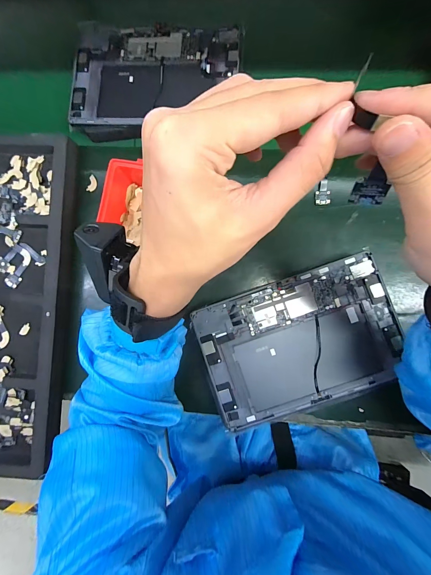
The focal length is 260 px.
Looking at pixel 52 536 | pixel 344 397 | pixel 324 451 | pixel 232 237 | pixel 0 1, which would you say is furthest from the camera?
pixel 0 1

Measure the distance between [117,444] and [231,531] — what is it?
0.437 feet

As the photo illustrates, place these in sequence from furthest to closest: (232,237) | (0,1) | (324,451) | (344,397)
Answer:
(0,1), (324,451), (344,397), (232,237)

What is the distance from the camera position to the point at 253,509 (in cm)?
25.8

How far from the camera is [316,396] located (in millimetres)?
335

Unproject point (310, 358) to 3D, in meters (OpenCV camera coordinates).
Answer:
(0.126, 0.094, 0.338)

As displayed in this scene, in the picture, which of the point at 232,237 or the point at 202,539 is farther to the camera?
the point at 202,539

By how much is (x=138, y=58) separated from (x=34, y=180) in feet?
0.805

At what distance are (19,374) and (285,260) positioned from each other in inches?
16.83

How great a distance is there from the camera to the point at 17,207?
38.8cm

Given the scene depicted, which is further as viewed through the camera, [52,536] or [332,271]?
[332,271]

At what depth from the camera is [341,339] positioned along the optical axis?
0.338 meters

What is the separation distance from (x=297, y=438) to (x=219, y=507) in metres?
0.203

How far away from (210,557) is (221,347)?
0.197 meters

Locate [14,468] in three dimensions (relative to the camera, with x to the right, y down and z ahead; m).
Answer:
(-0.284, 0.255, 0.362)

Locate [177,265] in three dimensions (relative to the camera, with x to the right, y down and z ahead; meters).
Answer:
(-0.022, -0.013, 0.149)

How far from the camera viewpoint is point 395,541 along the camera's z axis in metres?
0.221

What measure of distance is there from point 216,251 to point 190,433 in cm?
47.2

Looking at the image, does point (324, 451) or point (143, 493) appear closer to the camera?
point (143, 493)

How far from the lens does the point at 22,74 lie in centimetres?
54.2

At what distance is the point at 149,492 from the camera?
0.237 meters

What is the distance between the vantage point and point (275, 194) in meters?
0.131

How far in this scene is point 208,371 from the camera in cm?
34.4
